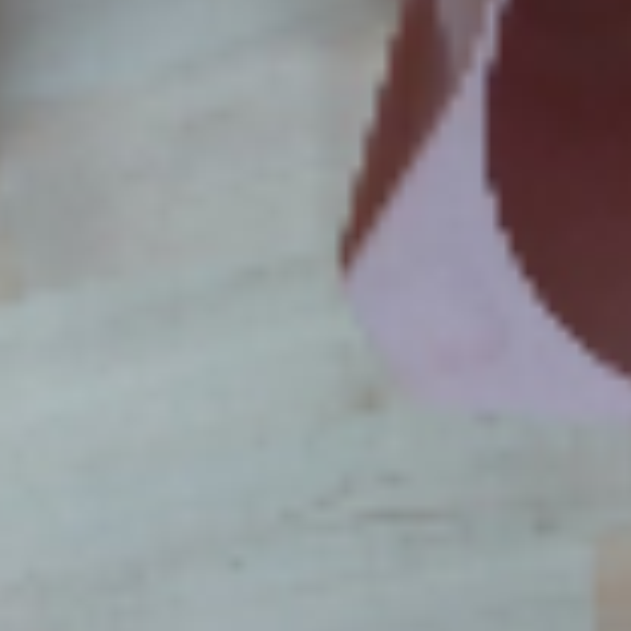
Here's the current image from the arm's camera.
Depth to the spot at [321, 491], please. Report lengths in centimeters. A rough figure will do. 35 cm.
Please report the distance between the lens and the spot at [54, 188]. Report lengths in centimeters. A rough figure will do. 33 cm.
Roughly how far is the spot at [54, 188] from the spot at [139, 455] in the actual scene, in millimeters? 53 mm.
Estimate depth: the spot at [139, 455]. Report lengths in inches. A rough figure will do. 14 in.
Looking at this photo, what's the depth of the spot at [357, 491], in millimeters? 353 mm.
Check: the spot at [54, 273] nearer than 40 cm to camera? Yes.
